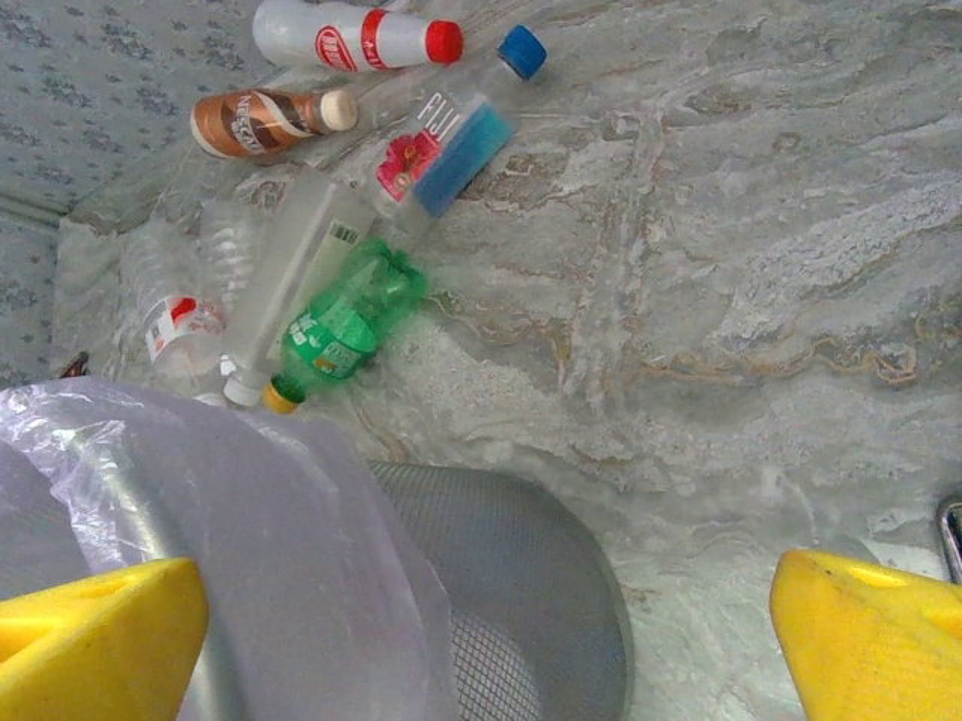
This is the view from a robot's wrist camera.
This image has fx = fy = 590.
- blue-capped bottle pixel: (451, 128)
